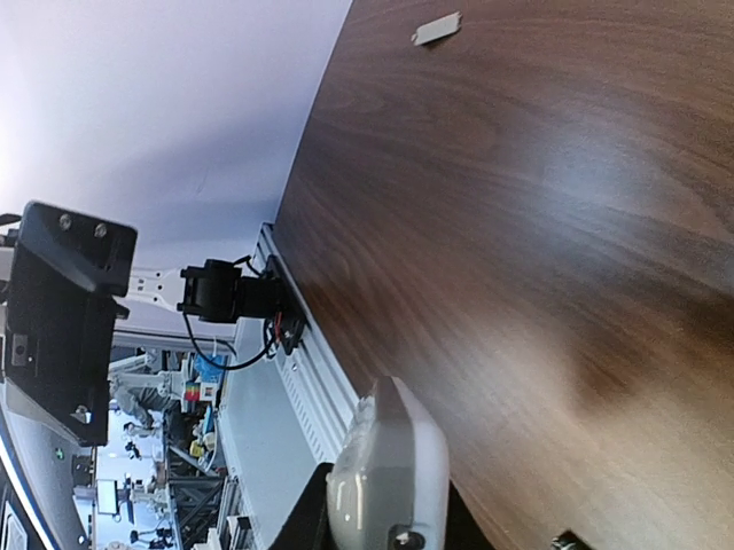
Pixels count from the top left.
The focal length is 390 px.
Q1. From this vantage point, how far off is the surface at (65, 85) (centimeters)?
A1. 45.6 centimeters

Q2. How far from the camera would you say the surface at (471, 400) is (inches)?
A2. 10.0 inches

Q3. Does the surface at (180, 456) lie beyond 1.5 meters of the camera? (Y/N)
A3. Y

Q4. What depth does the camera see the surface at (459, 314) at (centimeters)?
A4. 27.8 centimeters

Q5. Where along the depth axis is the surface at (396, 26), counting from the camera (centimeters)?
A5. 41.3 centimeters

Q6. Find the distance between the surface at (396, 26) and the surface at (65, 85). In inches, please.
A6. 21.4 inches

